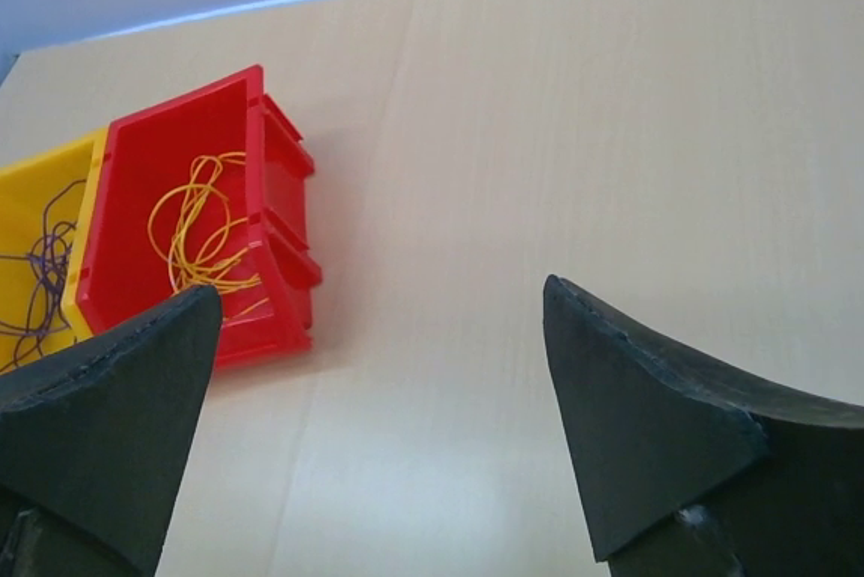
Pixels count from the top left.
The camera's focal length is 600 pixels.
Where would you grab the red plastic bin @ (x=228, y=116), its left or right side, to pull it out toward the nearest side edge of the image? left
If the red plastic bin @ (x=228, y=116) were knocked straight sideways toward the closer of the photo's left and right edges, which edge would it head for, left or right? left
